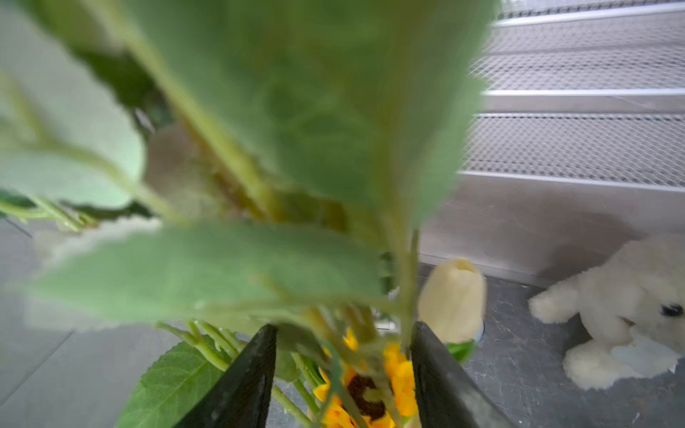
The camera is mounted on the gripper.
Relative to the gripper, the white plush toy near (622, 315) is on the right.
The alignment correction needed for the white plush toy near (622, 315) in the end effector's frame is 323 mm to the right and 144 mm down.
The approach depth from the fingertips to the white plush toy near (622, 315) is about 129 mm.
